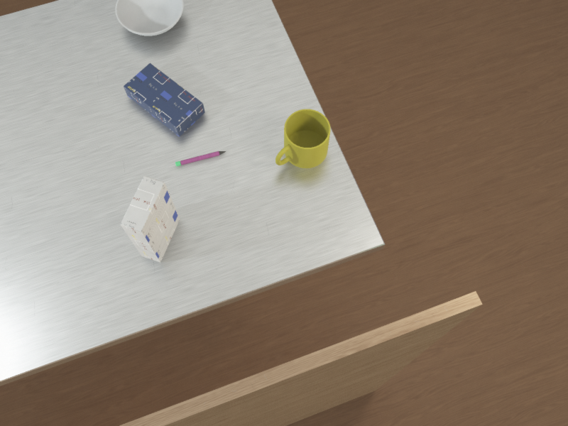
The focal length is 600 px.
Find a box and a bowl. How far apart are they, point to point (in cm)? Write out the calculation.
Box: at (165, 99), depth ~ 124.1 cm
Bowl: at (148, 15), depth ~ 136.9 cm
Gap in the image plane ~ 22.6 cm
Depth gap = 136.9 - 124.1 = 12.8 cm
Straight-line distance = sqrt(gap in the image plane**2 + depth gap**2) = sqrt(22.6**2 + 12.8**2) = 26.0 cm
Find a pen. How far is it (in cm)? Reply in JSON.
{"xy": [199, 158], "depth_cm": 122.0}
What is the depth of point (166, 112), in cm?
122.9
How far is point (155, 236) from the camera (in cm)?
106.4
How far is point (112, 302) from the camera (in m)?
1.113
